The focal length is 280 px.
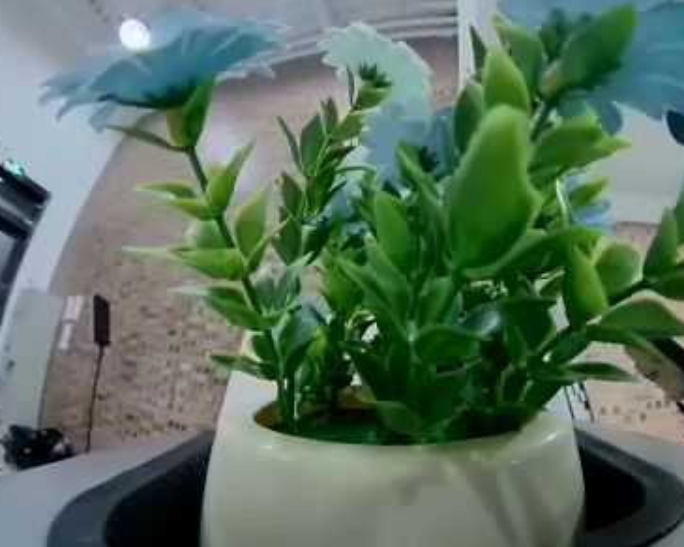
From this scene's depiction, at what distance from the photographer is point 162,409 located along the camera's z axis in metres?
1.83

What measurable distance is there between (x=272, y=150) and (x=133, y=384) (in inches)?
93.85

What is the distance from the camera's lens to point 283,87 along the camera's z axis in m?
3.22

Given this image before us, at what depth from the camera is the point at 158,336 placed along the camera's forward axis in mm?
2118

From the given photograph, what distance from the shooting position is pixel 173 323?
212.4 cm

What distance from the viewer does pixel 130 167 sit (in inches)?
141.07

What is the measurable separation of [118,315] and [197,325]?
1.07 metres

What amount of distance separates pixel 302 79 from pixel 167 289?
9.264 feet

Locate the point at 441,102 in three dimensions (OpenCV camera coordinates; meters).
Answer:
(0.882, -1.630, 2.360)

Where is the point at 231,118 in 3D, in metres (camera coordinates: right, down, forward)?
(-1.369, -1.867, 3.210)

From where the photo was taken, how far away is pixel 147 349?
210.3cm

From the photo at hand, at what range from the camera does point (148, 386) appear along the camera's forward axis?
1951mm

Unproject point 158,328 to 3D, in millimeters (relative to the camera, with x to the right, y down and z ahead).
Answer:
(-1508, 428, 2148)

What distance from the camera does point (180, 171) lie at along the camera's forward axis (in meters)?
3.02

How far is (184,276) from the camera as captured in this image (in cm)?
229.0
